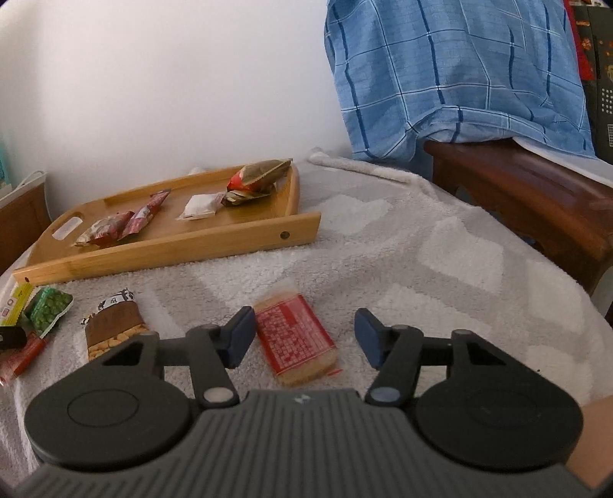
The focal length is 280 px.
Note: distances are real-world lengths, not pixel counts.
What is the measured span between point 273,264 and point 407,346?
14.8 cm

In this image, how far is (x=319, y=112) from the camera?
1.956ft

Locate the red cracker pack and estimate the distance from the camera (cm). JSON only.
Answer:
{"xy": [295, 337], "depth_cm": 15.3}

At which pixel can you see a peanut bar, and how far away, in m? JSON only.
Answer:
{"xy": [115, 330], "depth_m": 0.157}

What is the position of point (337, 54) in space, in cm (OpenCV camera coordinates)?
(7.1, -38.9, 49.2)

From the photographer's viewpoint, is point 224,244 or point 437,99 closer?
point 224,244

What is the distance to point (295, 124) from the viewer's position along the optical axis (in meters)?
0.606

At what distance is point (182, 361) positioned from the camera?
78 millimetres

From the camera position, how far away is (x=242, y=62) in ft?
1.714

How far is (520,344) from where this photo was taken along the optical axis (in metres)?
0.134

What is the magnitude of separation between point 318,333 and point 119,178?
0.683 m

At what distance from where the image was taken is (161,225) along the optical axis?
0.302 metres

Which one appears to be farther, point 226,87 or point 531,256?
point 226,87

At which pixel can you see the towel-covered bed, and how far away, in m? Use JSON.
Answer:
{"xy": [422, 245], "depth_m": 0.220}

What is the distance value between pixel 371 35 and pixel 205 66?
35.6 cm

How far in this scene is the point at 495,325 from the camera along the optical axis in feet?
0.494

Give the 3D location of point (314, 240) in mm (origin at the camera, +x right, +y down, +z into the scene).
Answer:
(10, -4, 248)

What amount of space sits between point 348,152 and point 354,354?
22.73 inches

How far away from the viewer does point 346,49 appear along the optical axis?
47.6 centimetres
